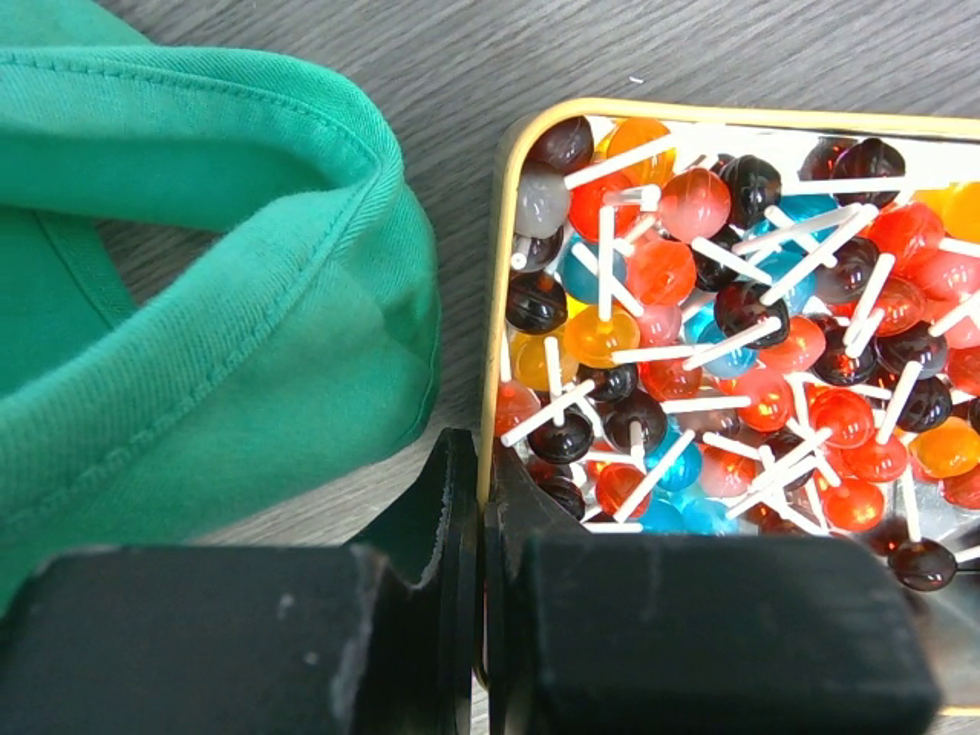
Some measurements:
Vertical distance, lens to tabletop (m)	0.146
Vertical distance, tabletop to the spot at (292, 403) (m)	0.052
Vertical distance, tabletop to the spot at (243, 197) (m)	0.019
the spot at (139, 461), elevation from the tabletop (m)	0.074
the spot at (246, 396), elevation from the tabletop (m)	0.060
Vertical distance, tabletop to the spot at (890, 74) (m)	0.000
